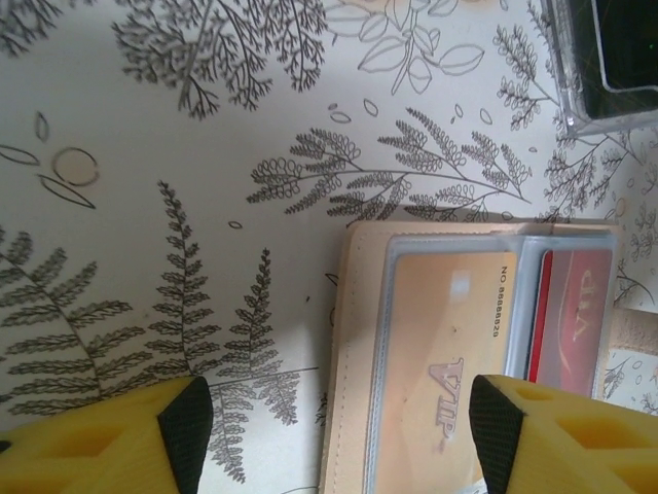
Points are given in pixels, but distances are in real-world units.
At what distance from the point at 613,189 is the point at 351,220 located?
0.482 ft

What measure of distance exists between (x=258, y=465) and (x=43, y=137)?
0.092 metres

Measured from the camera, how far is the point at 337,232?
4.33 inches

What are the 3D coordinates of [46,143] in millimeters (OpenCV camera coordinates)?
(-53, -19, 74)

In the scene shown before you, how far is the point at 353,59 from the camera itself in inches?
4.12

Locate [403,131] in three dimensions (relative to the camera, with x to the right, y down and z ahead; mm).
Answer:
(21, -34, 117)

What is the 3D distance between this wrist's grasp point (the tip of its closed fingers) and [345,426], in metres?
0.023

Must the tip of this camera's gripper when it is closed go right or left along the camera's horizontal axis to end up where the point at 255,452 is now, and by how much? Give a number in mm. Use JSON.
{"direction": "left", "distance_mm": 22}

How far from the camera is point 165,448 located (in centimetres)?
7.1

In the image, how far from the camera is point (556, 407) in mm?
71

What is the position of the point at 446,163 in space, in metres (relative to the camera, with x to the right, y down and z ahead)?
(0.036, -0.027, 0.127)

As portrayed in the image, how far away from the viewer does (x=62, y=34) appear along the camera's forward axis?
0.073 m

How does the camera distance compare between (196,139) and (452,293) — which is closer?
(196,139)

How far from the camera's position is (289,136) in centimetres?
9.9

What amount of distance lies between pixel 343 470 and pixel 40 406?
77 millimetres

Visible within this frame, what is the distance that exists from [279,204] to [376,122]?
0.121 feet

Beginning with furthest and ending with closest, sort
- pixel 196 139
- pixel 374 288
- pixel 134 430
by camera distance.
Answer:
pixel 374 288 > pixel 196 139 > pixel 134 430

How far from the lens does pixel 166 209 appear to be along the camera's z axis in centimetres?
8.6

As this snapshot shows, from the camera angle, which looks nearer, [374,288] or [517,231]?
[374,288]

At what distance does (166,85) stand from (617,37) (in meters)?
0.148

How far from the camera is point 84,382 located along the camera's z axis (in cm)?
8.3

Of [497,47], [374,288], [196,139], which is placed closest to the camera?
[196,139]

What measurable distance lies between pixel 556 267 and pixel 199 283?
0.127m

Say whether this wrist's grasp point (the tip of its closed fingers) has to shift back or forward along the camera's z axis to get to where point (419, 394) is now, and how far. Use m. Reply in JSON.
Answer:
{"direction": "forward", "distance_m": 0.029}

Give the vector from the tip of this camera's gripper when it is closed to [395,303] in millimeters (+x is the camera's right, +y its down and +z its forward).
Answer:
(16, -19, 18)

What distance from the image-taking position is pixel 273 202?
99mm

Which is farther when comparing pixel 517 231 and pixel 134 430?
pixel 517 231
